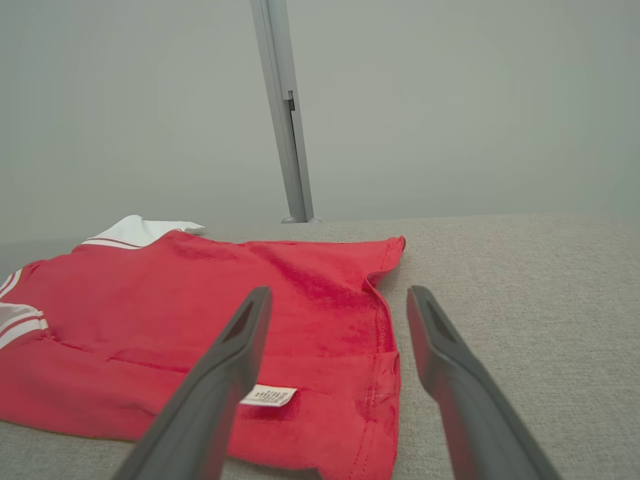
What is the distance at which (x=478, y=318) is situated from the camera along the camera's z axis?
0.829 ft

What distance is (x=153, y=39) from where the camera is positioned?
666 millimetres

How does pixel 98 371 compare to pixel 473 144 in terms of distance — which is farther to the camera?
pixel 473 144

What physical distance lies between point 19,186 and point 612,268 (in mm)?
1189

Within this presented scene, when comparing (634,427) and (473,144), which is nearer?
(634,427)

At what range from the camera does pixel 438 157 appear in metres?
0.67

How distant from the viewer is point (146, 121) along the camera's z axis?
74.3cm

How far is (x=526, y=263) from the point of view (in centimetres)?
31.6

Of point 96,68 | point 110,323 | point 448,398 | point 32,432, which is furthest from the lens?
point 96,68

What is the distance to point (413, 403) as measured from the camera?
19.3cm

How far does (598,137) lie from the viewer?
1.991 ft

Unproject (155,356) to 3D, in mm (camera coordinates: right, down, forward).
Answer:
(-119, 84, 239)

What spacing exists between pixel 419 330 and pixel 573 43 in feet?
2.31

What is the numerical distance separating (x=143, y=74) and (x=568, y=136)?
0.83 m

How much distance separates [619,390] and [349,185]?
59.3 cm

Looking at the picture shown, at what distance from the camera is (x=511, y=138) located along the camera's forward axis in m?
0.63

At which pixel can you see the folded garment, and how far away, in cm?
(315, 320), 25.6 cm

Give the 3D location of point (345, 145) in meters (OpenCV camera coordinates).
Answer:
(0.050, -0.190, 0.692)
